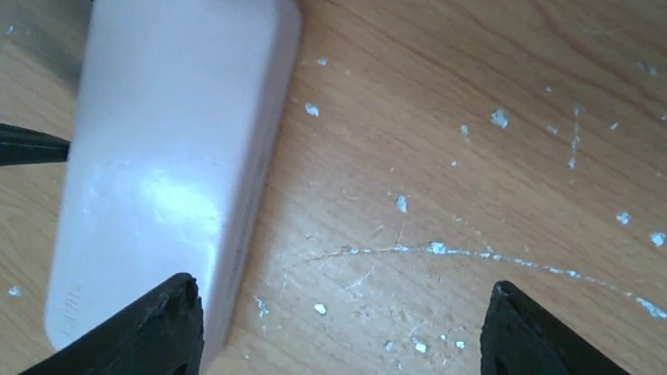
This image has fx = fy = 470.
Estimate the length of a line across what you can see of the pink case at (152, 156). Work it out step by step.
Physical span ≈ 7.0 cm
Edge pixels: (73, 143), (265, 175)
Span in pixels = √((265 - 73)² + (175 - 143)²) = 195 px
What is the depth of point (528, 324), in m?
0.08
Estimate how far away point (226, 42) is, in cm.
14.9
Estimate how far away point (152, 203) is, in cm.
16.4
